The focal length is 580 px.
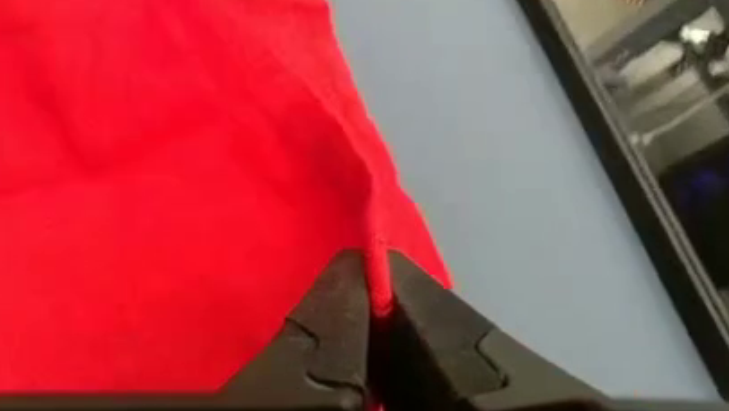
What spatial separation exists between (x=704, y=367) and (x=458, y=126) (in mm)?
219

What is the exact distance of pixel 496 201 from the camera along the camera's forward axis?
1.142 ft

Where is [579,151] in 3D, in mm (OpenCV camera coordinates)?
(150, -38, 426)

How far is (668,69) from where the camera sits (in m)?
2.595

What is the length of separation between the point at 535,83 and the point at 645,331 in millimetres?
182

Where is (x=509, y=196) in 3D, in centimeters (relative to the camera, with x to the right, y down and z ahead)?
(8.5, -0.6, 35.8)

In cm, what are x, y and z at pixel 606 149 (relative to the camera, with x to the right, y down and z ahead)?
(17.1, -4.0, 43.4)

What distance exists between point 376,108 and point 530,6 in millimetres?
222

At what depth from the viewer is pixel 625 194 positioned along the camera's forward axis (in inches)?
16.70

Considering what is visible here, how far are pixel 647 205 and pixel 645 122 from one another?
234.2cm

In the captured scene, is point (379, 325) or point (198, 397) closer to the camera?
point (198, 397)

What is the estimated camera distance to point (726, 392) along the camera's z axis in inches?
15.23

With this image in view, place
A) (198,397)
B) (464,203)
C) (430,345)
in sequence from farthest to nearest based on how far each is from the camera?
(464,203)
(430,345)
(198,397)

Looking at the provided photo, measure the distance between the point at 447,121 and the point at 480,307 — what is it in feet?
0.376

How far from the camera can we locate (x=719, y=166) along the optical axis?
208.3 centimetres

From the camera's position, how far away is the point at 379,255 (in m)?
0.102

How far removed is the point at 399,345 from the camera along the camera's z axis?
84 mm

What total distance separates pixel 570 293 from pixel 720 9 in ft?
7.740

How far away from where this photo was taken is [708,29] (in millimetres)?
2487

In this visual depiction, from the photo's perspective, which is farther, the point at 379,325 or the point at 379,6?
the point at 379,6

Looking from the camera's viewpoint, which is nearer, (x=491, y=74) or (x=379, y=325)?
(x=379, y=325)

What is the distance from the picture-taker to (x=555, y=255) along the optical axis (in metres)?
0.357

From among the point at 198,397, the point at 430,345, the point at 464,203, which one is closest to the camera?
the point at 198,397
